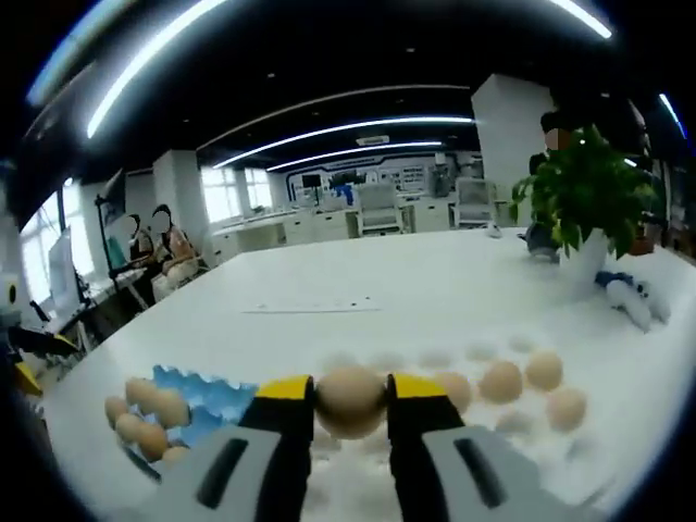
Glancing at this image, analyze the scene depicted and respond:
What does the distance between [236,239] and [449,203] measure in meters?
2.753

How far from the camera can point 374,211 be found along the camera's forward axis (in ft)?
7.845

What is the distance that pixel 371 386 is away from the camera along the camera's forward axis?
0.329 feet

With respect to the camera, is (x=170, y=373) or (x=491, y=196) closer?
(x=170, y=373)

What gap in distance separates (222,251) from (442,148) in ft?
17.995

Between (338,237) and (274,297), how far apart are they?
83.44 inches

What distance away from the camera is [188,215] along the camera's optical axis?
3.359 meters

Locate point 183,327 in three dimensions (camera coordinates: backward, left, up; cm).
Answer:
(-39.9, 37.6, -13.1)

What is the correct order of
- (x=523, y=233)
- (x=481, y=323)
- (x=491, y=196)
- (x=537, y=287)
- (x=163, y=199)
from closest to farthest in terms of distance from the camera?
(x=481, y=323) < (x=537, y=287) < (x=523, y=233) < (x=491, y=196) < (x=163, y=199)

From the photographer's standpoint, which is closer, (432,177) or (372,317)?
(372,317)

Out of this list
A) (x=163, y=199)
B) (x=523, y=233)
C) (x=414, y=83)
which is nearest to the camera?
(x=523, y=233)

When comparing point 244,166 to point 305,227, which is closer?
point 305,227

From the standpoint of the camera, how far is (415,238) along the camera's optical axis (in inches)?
32.52

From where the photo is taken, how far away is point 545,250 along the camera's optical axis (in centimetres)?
44.7

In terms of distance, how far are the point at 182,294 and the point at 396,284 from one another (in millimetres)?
681

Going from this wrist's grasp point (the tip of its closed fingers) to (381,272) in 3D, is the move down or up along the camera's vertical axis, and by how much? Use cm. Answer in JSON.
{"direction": "up", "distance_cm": 4.8}

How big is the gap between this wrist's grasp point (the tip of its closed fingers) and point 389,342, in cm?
18.1

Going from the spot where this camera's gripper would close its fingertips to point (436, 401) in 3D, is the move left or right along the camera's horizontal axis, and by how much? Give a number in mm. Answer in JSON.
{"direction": "right", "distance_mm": 22}

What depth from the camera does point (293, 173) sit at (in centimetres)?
553.7

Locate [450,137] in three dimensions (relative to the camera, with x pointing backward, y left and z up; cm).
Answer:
(-482.0, -260.3, 343.6)

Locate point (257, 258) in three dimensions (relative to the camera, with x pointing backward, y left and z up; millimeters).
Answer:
(-925, 403, 48)

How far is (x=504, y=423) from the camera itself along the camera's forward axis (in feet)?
0.369

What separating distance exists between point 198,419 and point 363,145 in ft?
19.084

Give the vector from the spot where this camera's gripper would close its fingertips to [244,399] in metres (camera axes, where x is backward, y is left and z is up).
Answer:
(-0.068, 0.125, -0.084)

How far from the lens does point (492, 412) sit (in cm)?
12.9

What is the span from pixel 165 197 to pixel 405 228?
4.098 metres

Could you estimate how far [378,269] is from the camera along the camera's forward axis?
0.581 meters
